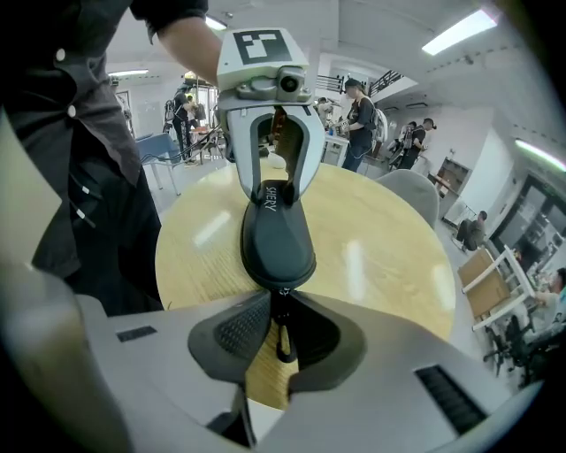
The range from the camera to the case at (276, 243) is 10.6 centimetres.
The point at (190, 179) lies at roughly 197.7 centimetres from the camera.
Of the point at (378, 289) and the point at (214, 219), the one nearer the lens is the point at (378, 289).
The z-distance from the camera to the point at (388, 203) is 30.4 centimetres.
A straight line from the point at (294, 156) to the case at (276, 243) would be 10.2 centimetres long.
Relative to the camera, the point at (265, 248) sits at a depth of 10.3 centimetres.
